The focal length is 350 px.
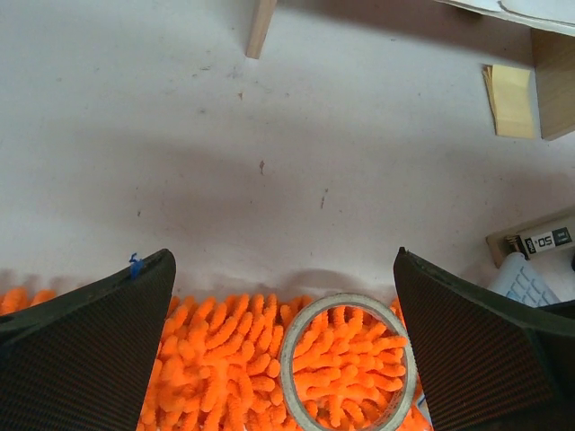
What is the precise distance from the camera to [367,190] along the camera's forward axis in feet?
0.983

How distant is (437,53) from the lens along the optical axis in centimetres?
35.9

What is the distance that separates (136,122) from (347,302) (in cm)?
19.8

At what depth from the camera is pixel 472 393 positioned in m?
0.087

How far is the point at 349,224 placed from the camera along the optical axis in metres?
0.288

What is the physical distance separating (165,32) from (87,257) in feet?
0.606

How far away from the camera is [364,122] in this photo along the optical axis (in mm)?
315

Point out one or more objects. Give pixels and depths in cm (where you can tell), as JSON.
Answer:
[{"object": "small box", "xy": [548, 240], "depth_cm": 29.4}, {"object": "tape ring", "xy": [346, 359]}]

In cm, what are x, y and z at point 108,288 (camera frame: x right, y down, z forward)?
(-5.1, 2.1, 9.9)

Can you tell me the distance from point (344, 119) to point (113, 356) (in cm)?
26.4

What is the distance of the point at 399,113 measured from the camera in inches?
12.92

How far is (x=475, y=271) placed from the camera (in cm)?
31.2

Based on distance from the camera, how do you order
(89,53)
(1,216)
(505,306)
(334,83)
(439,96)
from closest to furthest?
(505,306) → (1,216) → (89,53) → (334,83) → (439,96)

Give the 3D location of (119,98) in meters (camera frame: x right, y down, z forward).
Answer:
(-0.125, -0.087, 0.259)

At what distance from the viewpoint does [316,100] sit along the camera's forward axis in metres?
0.306

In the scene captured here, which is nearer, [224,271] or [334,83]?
[224,271]

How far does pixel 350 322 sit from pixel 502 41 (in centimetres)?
36.7

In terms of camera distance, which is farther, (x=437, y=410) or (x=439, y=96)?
(x=439, y=96)
